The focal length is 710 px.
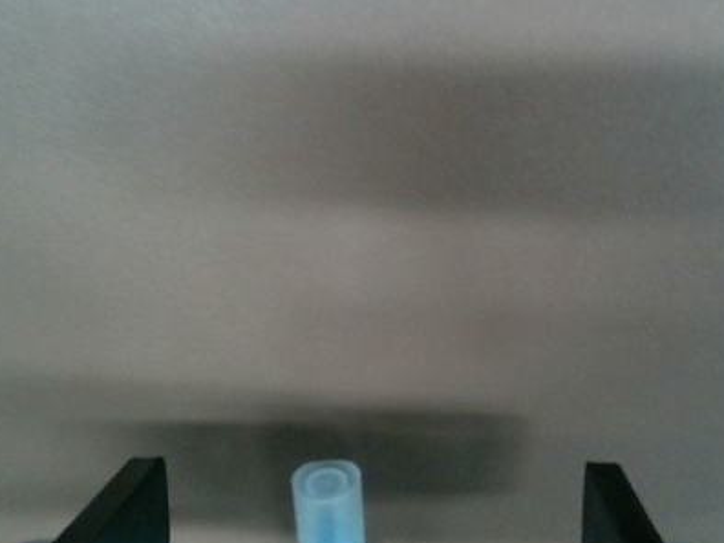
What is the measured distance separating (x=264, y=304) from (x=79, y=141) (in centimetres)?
4.9

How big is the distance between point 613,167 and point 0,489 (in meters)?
0.155

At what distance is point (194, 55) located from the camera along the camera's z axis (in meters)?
0.136

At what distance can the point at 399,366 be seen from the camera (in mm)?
158

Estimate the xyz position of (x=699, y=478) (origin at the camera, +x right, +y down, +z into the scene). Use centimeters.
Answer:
(8.1, 5.0, 16.6)

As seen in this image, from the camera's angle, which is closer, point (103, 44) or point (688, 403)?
point (103, 44)

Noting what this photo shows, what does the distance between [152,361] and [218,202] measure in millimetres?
40

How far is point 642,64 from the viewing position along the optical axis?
0.133 metres

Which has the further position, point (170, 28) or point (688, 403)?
point (688, 403)

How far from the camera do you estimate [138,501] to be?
143mm

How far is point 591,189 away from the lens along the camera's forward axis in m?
0.142

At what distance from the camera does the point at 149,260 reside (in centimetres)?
15.2

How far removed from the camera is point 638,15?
5.09 inches

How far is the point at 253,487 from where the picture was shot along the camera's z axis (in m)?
0.171

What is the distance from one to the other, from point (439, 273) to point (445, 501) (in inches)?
2.30

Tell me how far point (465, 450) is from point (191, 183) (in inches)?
3.37

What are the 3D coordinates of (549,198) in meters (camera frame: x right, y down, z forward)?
(0.039, -0.015, 0.143)

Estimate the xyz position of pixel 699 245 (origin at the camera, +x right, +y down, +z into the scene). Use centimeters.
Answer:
(7.2, -0.5, 14.5)

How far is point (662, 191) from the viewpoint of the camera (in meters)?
0.142

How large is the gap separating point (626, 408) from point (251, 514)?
91 millimetres

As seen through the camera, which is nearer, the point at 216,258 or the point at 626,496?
the point at 626,496
